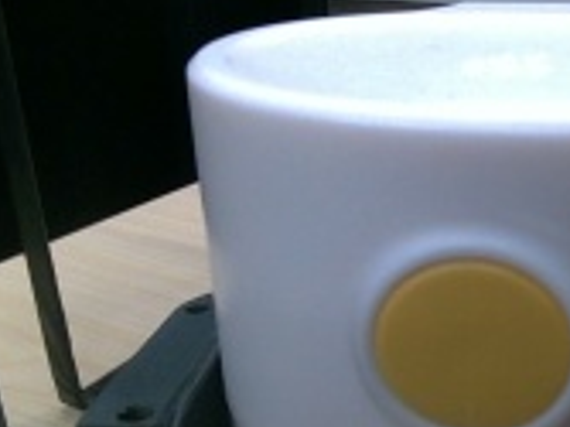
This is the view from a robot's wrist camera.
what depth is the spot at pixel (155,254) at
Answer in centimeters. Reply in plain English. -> It's 51.7 cm away.
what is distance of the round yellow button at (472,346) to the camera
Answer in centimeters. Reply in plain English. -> Its depth is about 5.6 cm.
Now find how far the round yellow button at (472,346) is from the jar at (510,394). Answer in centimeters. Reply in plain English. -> Estimated: 0.5 cm.
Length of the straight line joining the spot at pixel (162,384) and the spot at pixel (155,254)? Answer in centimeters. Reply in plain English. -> I'd say 44.3 cm.
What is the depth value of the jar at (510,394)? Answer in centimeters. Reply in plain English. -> It's roughly 5.6 cm from the lens.
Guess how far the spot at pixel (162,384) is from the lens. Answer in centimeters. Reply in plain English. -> About 8.1 cm from the camera.
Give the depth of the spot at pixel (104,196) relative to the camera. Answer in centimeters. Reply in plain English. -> The depth is 166.0 cm.
